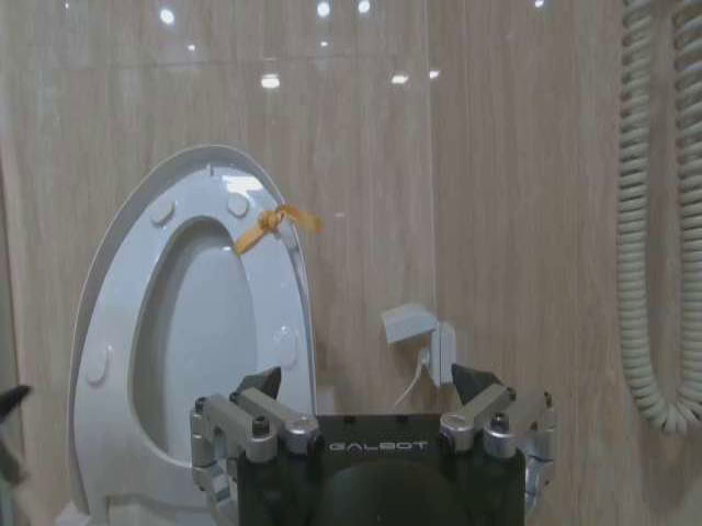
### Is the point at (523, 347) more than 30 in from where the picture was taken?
No.

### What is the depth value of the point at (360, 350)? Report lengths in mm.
921 mm from the camera.

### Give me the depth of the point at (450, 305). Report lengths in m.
Roughly 0.811 m from the viewpoint.

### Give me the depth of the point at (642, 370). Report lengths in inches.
It's roughly 11.8 in from the lens.

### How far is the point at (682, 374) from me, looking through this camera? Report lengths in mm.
About 239 mm.

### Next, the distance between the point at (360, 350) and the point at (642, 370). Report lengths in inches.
Somewhere around 26.4 in.

